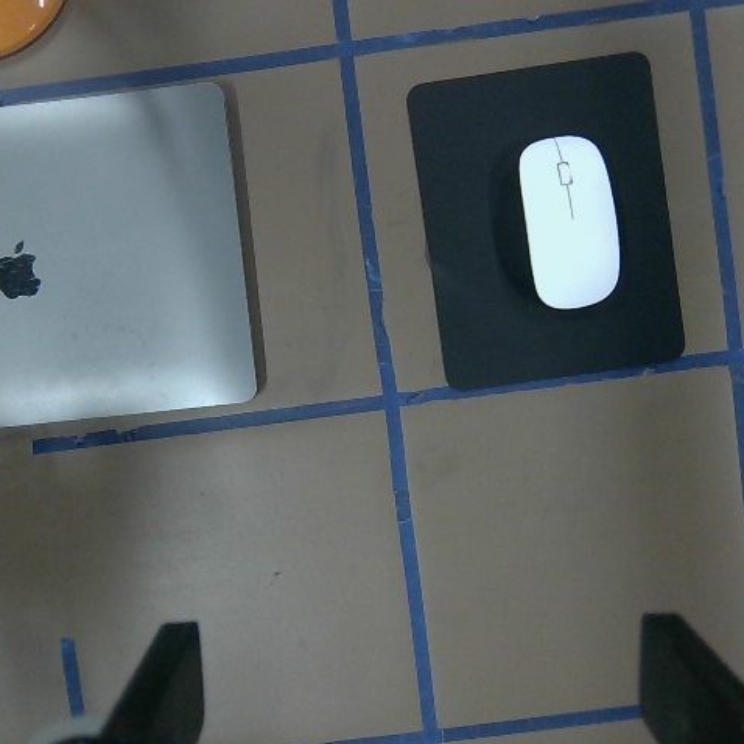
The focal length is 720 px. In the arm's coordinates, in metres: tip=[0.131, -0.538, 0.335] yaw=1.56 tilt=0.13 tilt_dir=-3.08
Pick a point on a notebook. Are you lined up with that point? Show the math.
Notebook: at (53, 271)
Going straight down, the gripper lands at: (387, 463)
Gap right in the picture ~ -0.224 m
Gap up in the picture ~ 0.138 m
Picture right, in the arm's axes = (cos(yaw), sin(yaw)) = (cos(1.56), sin(1.56)) = (0.011, 1.000)
Picture up, in the arm's axes = (-sin(yaw), cos(yaw)) = (-1.000, 0.011)
Move = gap right * picture right + gap up * picture up = -0.224 * (0.011, 1.000) + 0.138 * (-1.000, 0.011) = (-0.140, -0.222) m
New position = tip + move = (0.131, -0.538) + (-0.140, -0.222) = (-0.009, -0.760) m
Distance to move = sqrt((-0.140)**2 + (-0.222)**2) = 0.262 m
Lined up (within 0.02 m)? 0.262 >= 0.02, so no
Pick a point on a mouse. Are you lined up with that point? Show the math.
Mouse: at (568, 203)
Going straight down, the gripper lands at: (387, 463)
Gap right in the picture ~ 0.120 m
Gap up in the picture ~ 0.169 m
Picture right, in the arm's axes = (cos(yaw), sin(yaw)) = (cos(1.56), sin(1.56)) = (0.011, 1.000)
Picture up, in the arm's axes = (-sin(yaw), cos(yaw)) = (-1.000, 0.011)
Move = gap right * picture right + gap up * picture up = 0.120 * (0.011, 1.000) + 0.169 * (-1.000, 0.011) = (-0.168, 0.122) m
New position = tip + move = (0.131, -0.538) + (-0.168, 0.122) = (-0.037, -0.416) m
Distance to move = sqrt((-0.168)**2 + 0.122**2) = 0.208 m
Lined up (within 0.02 m)? 0.208 >= 0.02, so no
